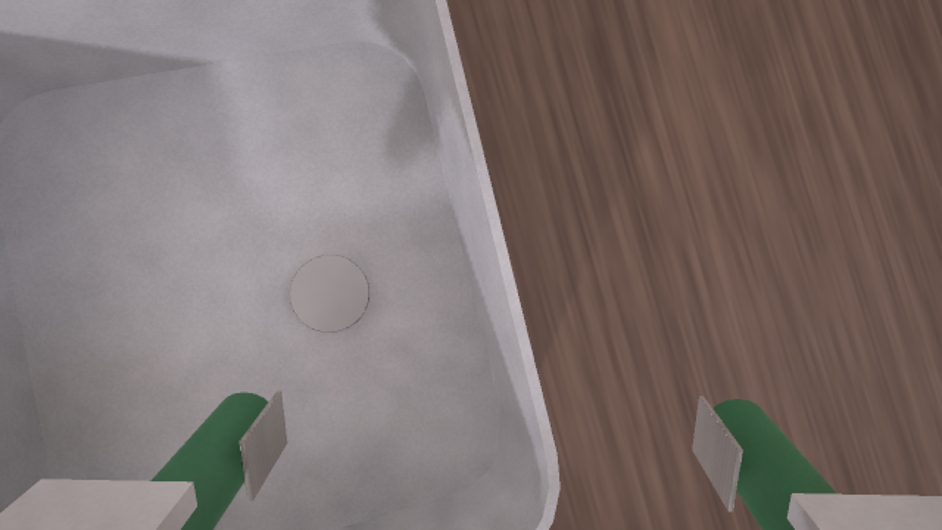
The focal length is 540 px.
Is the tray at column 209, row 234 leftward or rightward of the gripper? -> Left
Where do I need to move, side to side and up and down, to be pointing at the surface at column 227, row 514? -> 0.06 m to the left; 0.04 m down
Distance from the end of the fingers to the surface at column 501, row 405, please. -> 0.04 m
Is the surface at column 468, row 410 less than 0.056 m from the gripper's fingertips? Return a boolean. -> True
